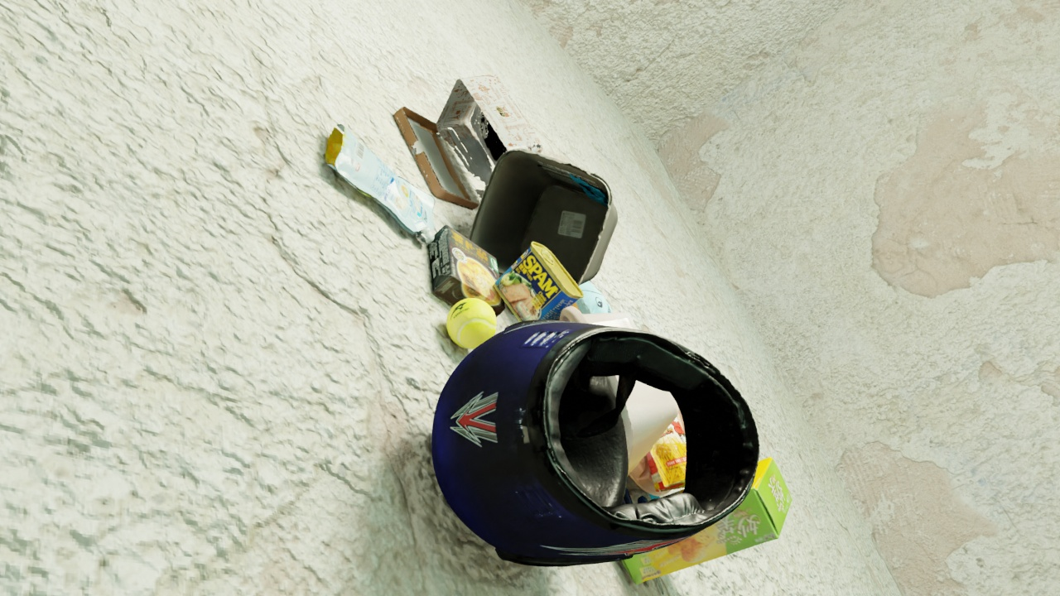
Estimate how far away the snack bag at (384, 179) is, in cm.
104.3
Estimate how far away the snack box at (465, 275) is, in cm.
108.3
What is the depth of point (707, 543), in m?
0.99
